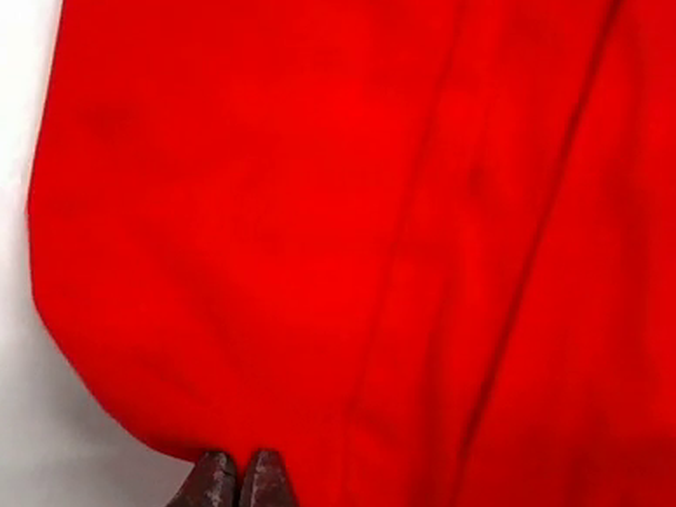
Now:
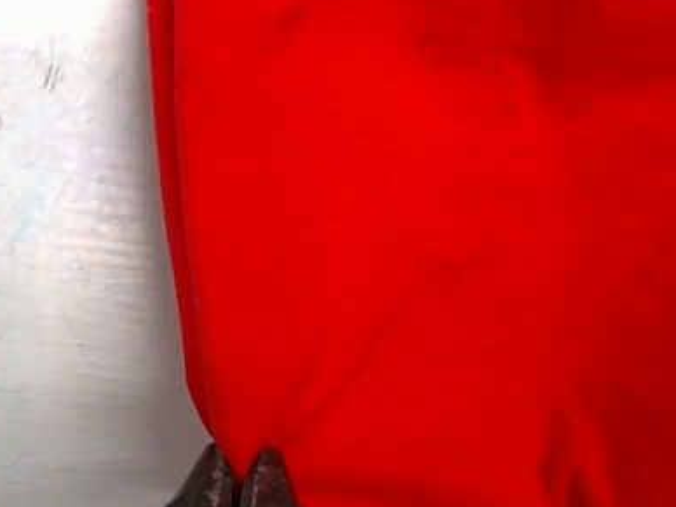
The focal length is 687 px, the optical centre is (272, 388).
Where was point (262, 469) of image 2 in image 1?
on the gripper
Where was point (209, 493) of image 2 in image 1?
on the gripper
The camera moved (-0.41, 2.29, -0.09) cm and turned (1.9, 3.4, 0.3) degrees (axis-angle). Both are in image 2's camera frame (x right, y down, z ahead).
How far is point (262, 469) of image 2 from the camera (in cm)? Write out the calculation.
Same point in image 1: it moves with the camera, so can't triangulate
Depth by eye ≈ 12.7 cm
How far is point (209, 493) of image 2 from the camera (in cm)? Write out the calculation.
Same point in image 1: it moves with the camera, so can't triangulate
Depth by eye ≈ 11.3 cm
